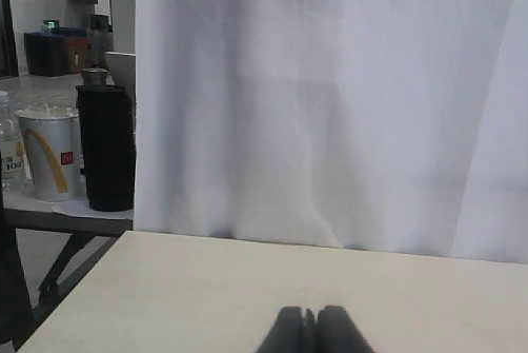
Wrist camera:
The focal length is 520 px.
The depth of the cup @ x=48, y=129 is 77 centimeters.
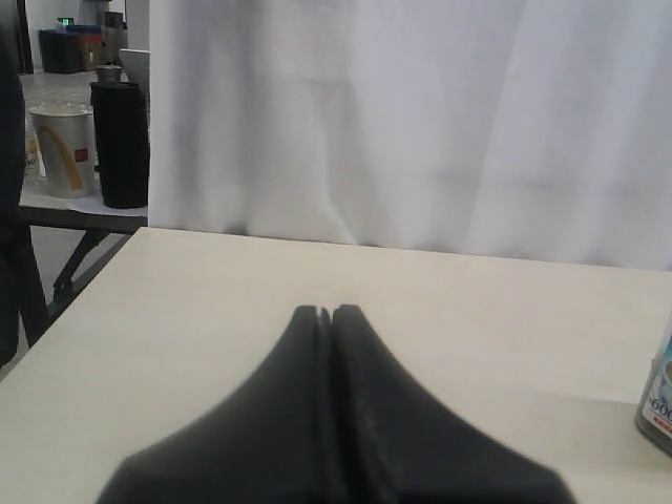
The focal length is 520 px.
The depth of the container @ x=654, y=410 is 40 centimeters.
